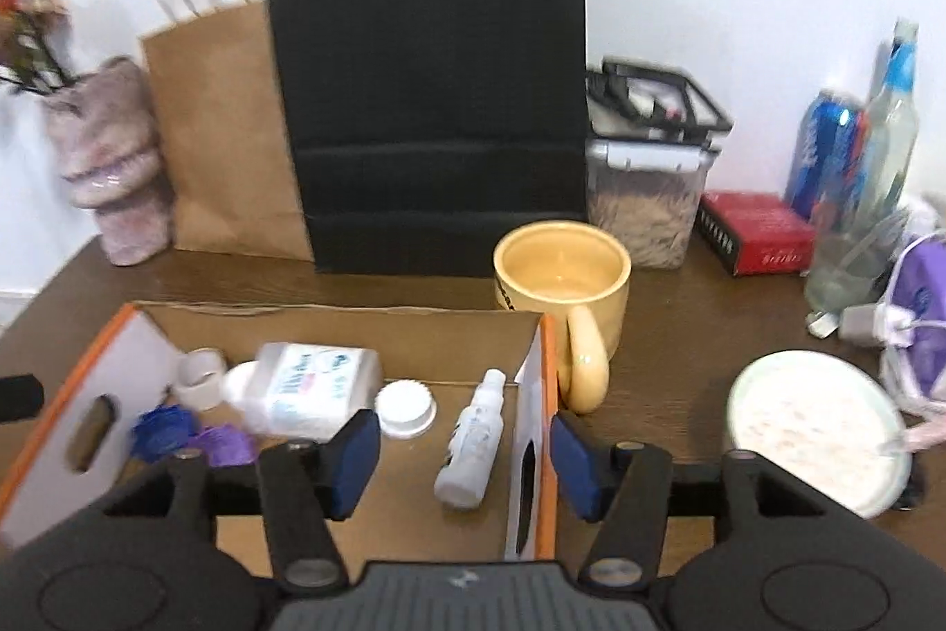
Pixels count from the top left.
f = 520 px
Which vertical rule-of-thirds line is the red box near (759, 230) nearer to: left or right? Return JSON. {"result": "right"}
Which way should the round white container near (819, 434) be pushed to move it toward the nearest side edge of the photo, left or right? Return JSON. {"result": "right"}
